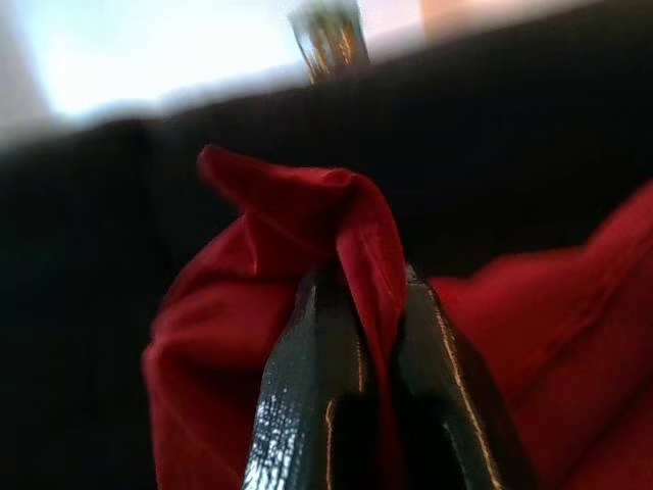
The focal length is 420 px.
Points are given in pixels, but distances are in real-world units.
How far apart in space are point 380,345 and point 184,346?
0.202 feet

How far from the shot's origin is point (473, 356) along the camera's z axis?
0.200 ft

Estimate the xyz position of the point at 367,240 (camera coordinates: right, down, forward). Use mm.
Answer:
(7, -1, 74)

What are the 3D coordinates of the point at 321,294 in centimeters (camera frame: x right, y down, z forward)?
(-0.1, 0.8, 7.0)

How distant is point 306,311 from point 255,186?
0.105ft

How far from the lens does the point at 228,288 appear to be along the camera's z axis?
0.12 m

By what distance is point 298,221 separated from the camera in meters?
0.09

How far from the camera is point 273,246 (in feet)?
0.32

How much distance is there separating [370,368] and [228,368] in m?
0.05

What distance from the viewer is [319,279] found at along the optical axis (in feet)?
0.24

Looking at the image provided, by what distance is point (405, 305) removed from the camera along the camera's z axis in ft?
0.22

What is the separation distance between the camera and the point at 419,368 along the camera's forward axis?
0.191 ft

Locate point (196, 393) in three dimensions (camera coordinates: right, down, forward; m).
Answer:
(-0.033, 0.037, 0.102)

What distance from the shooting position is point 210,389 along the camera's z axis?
0.336 feet

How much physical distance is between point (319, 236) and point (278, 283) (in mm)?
25

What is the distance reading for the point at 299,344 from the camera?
0.06 m

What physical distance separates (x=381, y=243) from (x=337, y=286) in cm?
1.1
